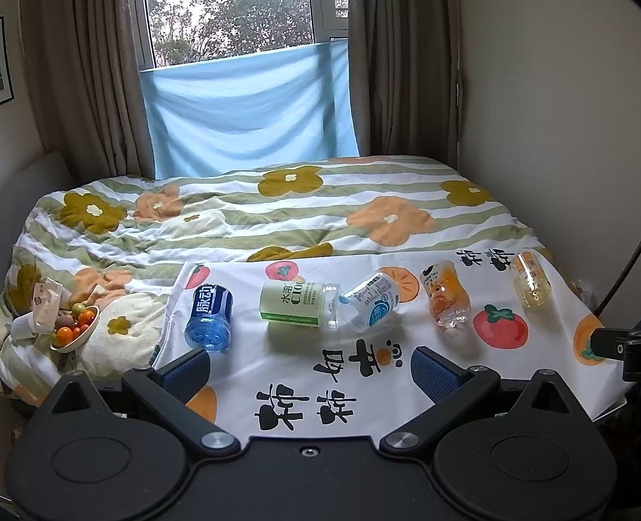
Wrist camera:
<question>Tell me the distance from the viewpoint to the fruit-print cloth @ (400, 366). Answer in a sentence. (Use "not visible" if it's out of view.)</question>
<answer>Measured from the camera, the fruit-print cloth @ (400, 366) is 15.0 inches away.</answer>
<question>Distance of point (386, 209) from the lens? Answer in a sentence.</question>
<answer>Point (386, 209) lies at roughly 41.0 inches from the camera.</answer>
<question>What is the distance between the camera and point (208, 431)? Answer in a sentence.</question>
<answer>As far as I can tell, point (208, 431) is 2.4 inches from the camera.</answer>
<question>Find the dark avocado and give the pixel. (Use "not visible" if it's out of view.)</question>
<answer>not visible</answer>
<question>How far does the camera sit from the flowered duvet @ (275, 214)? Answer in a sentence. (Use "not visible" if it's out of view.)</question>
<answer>The estimated depth of the flowered duvet @ (275, 214) from the camera is 42.1 inches.</answer>
